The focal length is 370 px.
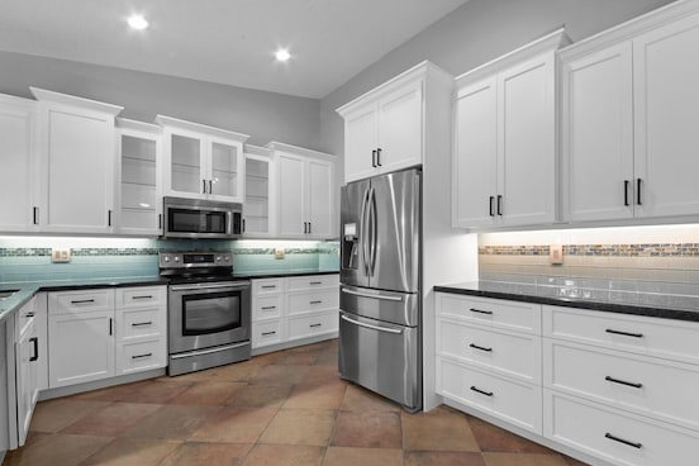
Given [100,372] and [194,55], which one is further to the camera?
[194,55]

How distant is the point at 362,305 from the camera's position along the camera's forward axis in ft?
9.56

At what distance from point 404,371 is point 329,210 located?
256cm

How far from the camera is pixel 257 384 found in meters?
3.13

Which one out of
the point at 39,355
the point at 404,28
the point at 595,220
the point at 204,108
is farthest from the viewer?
the point at 204,108

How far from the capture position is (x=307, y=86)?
465 centimetres

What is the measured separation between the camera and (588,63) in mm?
2065

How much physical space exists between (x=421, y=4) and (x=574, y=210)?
2.18 m

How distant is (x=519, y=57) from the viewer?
2313 millimetres

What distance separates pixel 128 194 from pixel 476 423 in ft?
11.5

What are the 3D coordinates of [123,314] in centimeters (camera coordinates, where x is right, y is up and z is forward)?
(-188, -69, 317)

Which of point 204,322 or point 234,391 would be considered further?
point 204,322

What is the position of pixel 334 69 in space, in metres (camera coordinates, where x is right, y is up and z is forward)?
(-0.15, 1.86, 4.24)

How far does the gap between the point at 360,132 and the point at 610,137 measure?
1.82 m

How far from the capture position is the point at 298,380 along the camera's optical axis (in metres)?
3.20

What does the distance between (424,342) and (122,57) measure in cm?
379

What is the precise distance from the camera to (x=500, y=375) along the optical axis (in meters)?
2.18

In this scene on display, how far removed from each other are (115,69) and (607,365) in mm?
4697

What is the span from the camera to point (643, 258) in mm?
2083

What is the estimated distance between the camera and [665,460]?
1.53 metres

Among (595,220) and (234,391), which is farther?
(234,391)

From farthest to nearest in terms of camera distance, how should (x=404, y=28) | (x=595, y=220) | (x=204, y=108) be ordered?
1. (x=204, y=108)
2. (x=404, y=28)
3. (x=595, y=220)

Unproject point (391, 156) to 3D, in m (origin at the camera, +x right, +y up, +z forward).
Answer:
(0.33, 0.59, 2.82)
